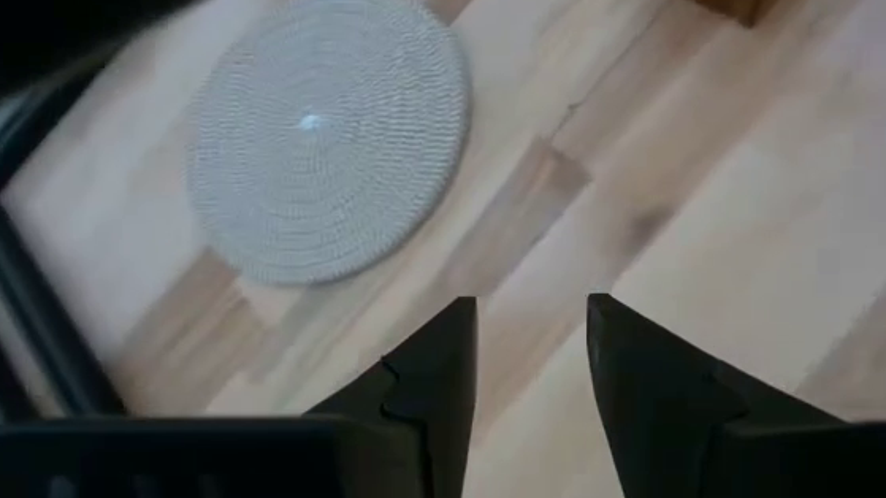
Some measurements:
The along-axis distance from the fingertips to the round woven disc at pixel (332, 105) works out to 22.8cm.
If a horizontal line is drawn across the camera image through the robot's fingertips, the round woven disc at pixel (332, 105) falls above it.
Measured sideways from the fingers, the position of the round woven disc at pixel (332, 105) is 10.7cm left.
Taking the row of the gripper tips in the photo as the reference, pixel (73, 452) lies below it.
